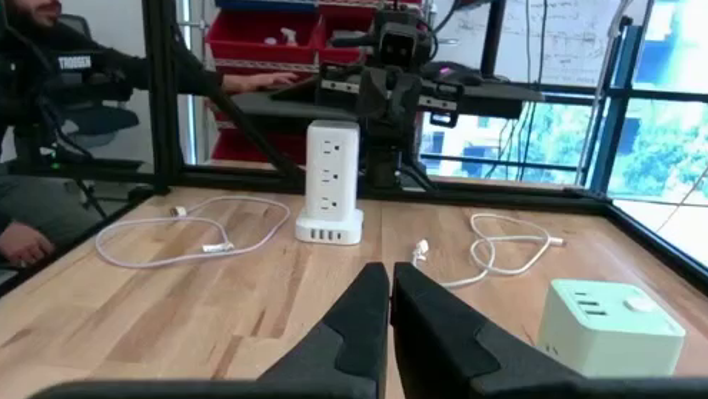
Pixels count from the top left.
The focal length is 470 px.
Query: what depth is the spot at pixel (692, 343) at
Result: around 16.6 inches
Query: Is the spot at pixel (189, 163) further away from the camera than the spot at pixel (166, 16)?
Result: yes
Query: Depth comparison between the spot at pixel (620, 6) and the spot at pixel (116, 359): which is farther?
Result: the spot at pixel (620, 6)
Query: Work out how far the spot at pixel (298, 2) is from the camera's viewpoint.
Result: around 94.9 inches
Query: Work out how far the spot at pixel (77, 233) is from the camera's viewpoint.
Result: around 23.5 inches
Query: Give me the direct distance from the spot at pixel (692, 343) to the spot at pixel (189, 163).
Result: around 29.6 inches
Query: So how far is the spot at pixel (77, 233) from the spot at pixel (620, 6)?
Result: around 122.4 inches
